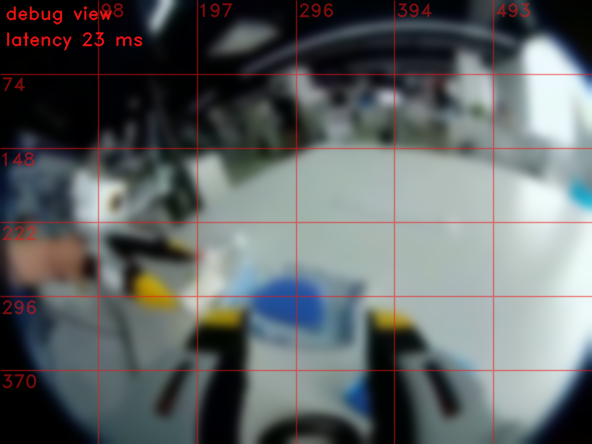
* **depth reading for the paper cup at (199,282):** 0.269 m
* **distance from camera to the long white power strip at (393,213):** 0.406 m
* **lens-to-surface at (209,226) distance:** 0.527 m
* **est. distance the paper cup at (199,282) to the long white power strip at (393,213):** 0.409 m
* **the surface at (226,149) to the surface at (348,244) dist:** 4.945 m
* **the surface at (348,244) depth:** 0.358 m
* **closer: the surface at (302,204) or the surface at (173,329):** the surface at (173,329)
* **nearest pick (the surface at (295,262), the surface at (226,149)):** the surface at (295,262)
